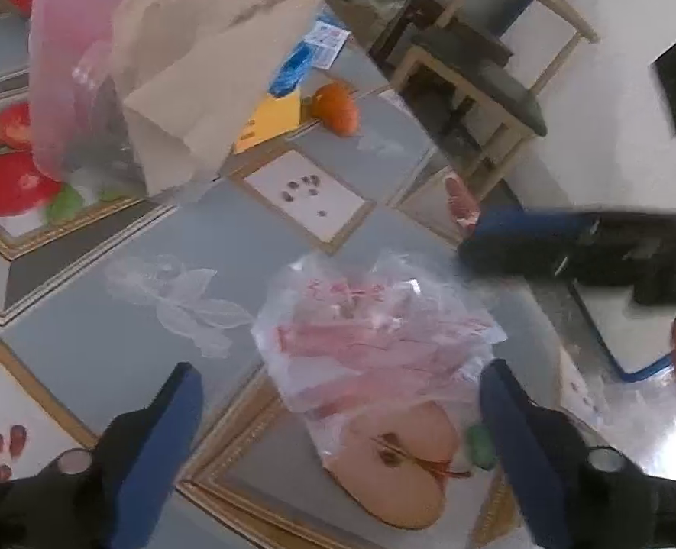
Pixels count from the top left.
### Has the brown paper bag got more than 0.3 meters of space between it and the camera? Format: JSON
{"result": false}

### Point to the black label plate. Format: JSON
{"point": null}

### At which pixel can you see a small orange fruit, and how far away, in m? Format: JSON
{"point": [338, 109], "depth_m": 0.311}

